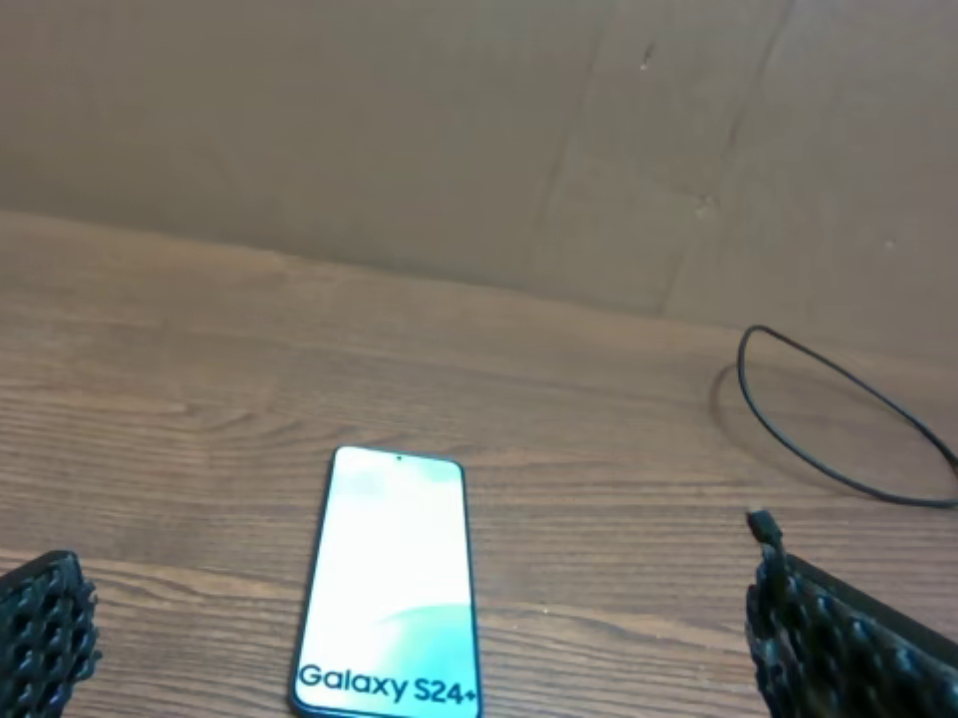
> The phone at (386, 657): still ahead of the fingertips after they advance 1.8 inches in the direction they face? Reply YES or NO.
YES
> Vertical misalignment, gripper frame, to the phone at (386, 657): how much and which way? Report lengths in inches.
down: 5.9 inches
